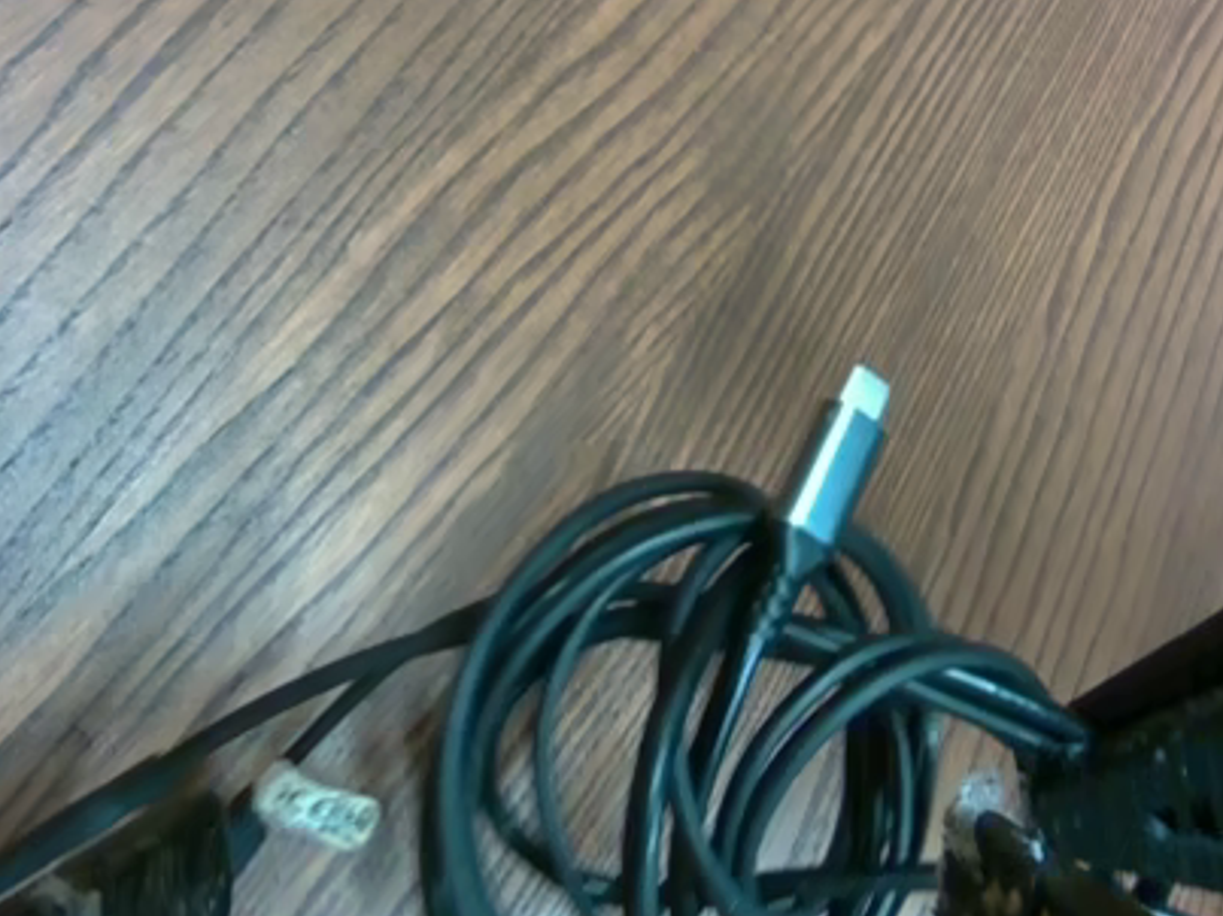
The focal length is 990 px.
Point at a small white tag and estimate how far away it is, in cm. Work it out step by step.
Position in the image: (338, 817)
Opposite edges: (260, 785), (372, 831)
Apparent span = √((372 − 260)² + (831 − 785)²) = 121 px
True span ≈ 2.3 cm
Distance = focal length × true span / apparent span = 990 × 2.3 / 121 = 18.8 cm
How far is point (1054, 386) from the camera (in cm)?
30.9
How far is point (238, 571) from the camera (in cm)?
19.2
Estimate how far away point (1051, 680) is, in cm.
29.2
